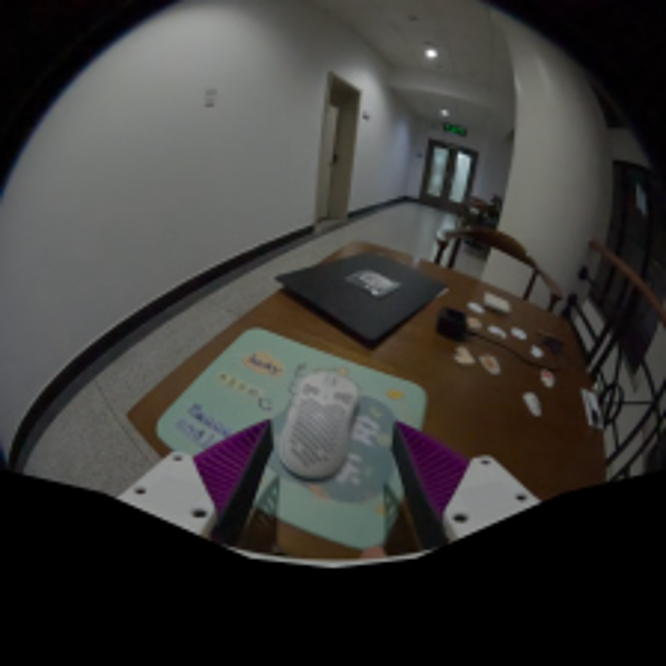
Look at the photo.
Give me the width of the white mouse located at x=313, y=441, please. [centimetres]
About 5.6 cm across.

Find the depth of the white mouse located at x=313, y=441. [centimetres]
It's 21.8 cm away.

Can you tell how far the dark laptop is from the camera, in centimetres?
Depth: 46.1 cm.

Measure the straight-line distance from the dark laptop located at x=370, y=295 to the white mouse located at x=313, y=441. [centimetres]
They're about 30.4 cm apart.

